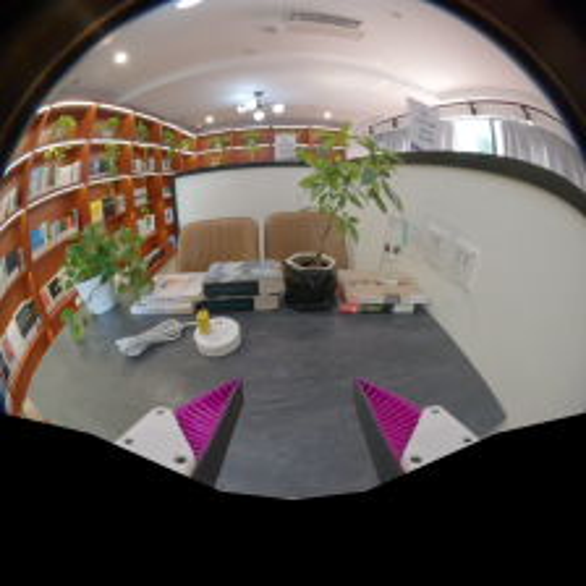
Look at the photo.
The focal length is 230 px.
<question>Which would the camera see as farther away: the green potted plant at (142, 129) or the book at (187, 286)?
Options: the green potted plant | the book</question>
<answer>the green potted plant</answer>
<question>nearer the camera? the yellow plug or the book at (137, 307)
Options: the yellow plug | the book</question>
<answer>the yellow plug</answer>
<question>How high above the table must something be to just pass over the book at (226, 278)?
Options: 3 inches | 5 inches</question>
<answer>3 inches</answer>
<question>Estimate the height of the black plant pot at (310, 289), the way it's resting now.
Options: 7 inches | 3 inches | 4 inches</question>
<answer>4 inches</answer>
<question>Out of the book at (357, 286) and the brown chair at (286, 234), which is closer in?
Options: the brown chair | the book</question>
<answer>the book</answer>
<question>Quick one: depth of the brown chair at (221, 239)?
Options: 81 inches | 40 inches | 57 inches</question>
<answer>40 inches</answer>
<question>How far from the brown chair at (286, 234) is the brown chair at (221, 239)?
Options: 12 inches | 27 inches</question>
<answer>12 inches</answer>
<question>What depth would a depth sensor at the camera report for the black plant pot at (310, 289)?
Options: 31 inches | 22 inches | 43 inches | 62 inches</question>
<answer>22 inches</answer>
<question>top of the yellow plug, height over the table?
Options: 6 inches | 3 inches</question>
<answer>3 inches</answer>
